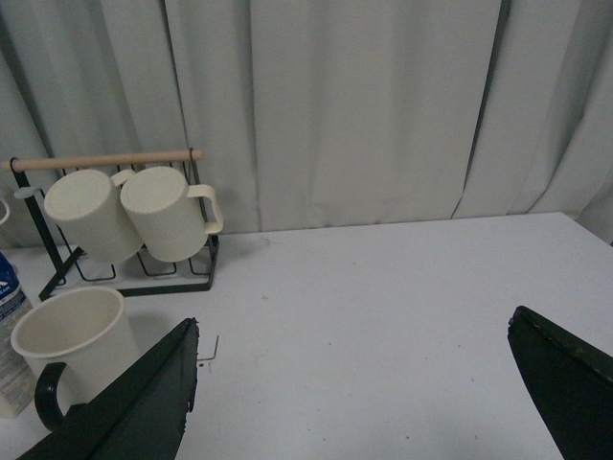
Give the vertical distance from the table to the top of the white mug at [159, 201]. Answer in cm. It reaches 17.0 cm.
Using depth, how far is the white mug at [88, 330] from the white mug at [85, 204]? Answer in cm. Close to 13.8 cm.
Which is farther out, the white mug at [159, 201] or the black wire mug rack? The black wire mug rack, it's more distant.
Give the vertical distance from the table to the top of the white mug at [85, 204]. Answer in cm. It reaches 17.1 cm.
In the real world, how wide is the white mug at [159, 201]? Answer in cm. 9.8 cm, roughly.
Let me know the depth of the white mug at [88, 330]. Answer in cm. It's about 41.3 cm away.
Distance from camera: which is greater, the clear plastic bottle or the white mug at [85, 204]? The farther one is the white mug.
